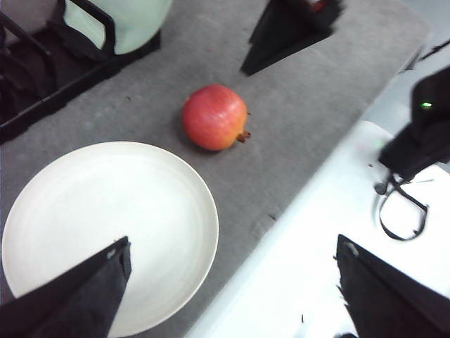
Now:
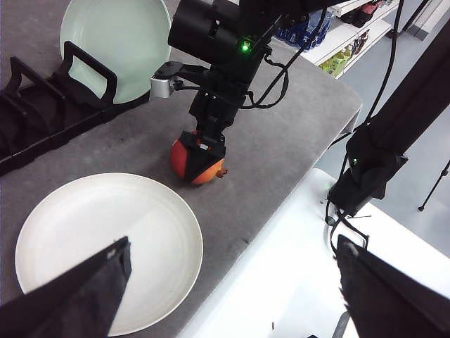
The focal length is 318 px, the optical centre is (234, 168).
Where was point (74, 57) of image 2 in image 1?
[68, 1]
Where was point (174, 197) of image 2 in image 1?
[185, 169]
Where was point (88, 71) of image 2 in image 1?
[84, 16]
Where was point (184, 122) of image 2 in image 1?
[202, 72]
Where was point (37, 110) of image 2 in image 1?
[28, 70]
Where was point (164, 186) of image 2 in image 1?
[174, 156]
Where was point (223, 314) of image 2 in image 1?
[243, 306]
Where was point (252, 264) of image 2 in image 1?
[280, 245]
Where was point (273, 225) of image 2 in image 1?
[308, 197]
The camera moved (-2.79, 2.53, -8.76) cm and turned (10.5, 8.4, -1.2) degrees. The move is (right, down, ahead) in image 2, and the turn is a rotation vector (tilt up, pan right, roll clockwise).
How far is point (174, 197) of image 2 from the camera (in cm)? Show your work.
In image 1: (185, 169)
Lens distortion: small
Without the rotation = (185, 169) rotated by (-10.5, -8.4, 1.2) degrees = (134, 228)
Disparity in x = 134 - 174 = -40 px
Pixels from centre = 134 - 234 = -100 px
Depth = (focal length * move right - pixels from centre * move ahead) / disparity = (318 * (-2.79) - (-100) * (-8.76)) / (-40) = (-887.22 - 876) / (-40) = -1763.22 / (-40) = 44.1 cm
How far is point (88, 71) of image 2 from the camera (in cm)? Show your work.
In image 1: (84, 16)
Lens distortion: small
Without the rotation = (84, 16) rotated by (-10.5, -8.4, 1.2) degrees = (38, 70)
Disparity in x = 38 - 88 = -50 px
Pixels from centre = 38 - 234 = -196 px
Depth = (focal length * move right - pixels from centre * move ahead) / disparity = (318 * (-2.79) - (-196) * (-8.76)) / (-50) = (-887.22 - 1716.96) / (-50) = -2604.18 / (-50) = 52.1 cm
